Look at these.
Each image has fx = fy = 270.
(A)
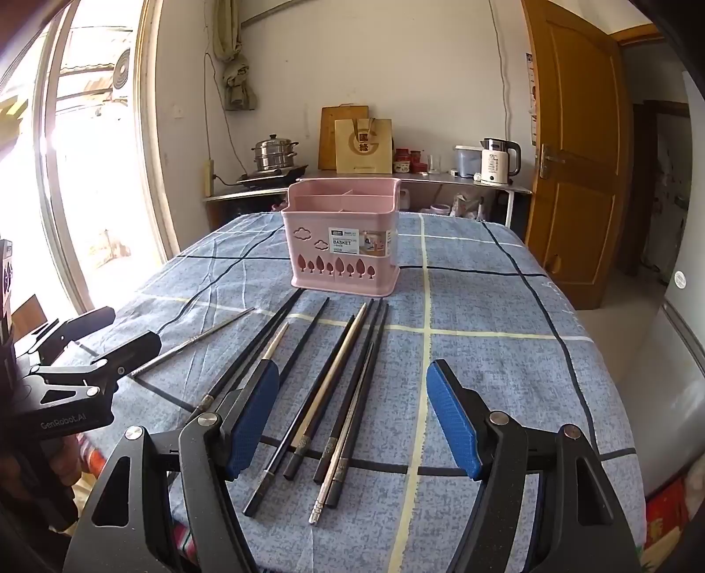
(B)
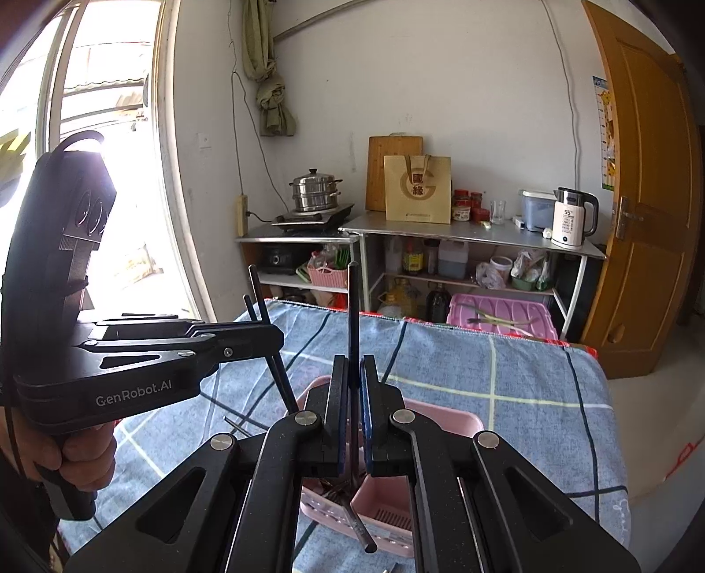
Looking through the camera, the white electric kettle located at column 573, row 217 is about 75.2cm away.
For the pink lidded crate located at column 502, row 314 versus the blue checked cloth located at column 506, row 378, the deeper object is the pink lidded crate.
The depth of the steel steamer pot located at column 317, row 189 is 129.4cm.
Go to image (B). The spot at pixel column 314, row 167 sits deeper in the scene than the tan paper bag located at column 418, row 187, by 41.4cm.
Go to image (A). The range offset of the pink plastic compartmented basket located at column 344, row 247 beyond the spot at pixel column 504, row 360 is 9.9cm.
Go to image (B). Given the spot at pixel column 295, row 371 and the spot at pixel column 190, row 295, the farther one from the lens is the spot at pixel column 190, row 295.
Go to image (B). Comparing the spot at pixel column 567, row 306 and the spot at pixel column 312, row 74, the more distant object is the spot at pixel column 312, row 74.
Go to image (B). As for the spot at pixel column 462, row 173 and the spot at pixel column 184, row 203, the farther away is the spot at pixel column 462, row 173.
